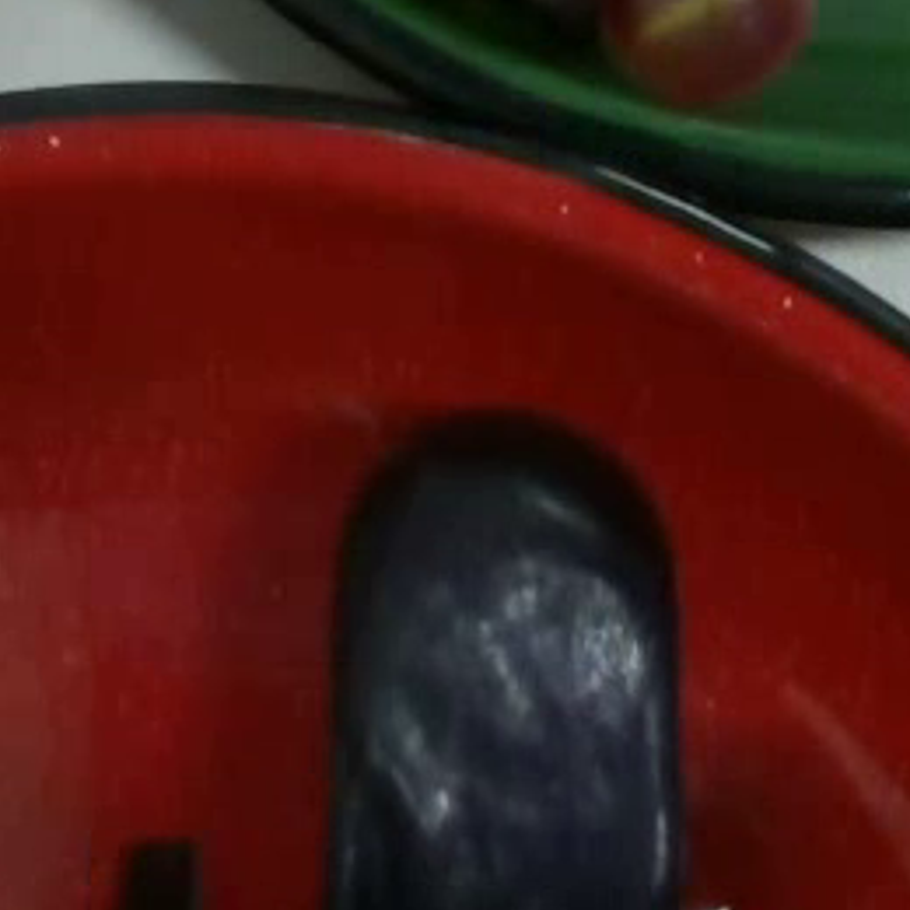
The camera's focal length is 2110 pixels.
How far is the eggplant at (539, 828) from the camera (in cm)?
19.9
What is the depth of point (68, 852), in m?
0.232
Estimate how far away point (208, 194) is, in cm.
20.4
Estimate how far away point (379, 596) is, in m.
0.201
